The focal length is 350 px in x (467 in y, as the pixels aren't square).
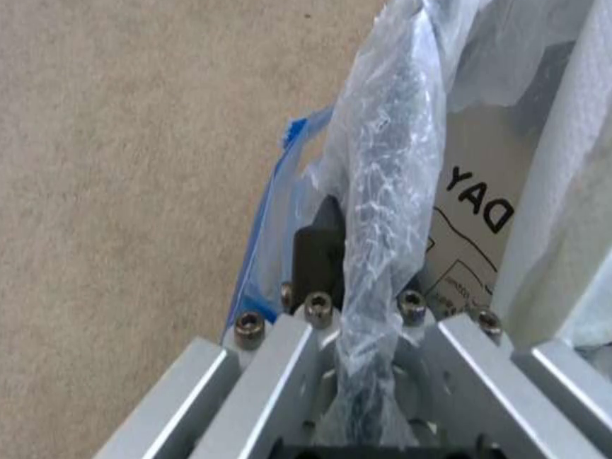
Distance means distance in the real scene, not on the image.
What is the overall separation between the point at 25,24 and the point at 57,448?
0.479m

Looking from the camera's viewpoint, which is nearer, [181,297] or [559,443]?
[559,443]

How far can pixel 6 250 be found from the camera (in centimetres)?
39.4

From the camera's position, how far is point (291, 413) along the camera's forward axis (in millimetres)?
81

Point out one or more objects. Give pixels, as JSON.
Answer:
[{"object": "plastic bag", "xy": [388, 152]}]

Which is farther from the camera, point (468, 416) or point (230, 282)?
point (230, 282)

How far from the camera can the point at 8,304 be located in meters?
0.375

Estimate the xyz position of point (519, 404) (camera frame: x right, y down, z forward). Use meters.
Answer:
(0.042, 0.026, 0.068)

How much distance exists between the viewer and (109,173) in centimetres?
43.6

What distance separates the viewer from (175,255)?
1.353 ft

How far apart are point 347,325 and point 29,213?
461 millimetres

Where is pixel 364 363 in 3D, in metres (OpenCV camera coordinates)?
(0.016, 0.027, 0.094)

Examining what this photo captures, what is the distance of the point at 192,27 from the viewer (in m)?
0.558

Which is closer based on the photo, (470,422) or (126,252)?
(470,422)

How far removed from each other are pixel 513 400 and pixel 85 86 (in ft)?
1.878

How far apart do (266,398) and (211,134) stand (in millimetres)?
446

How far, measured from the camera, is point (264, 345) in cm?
8.5

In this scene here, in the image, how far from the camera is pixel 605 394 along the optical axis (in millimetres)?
69
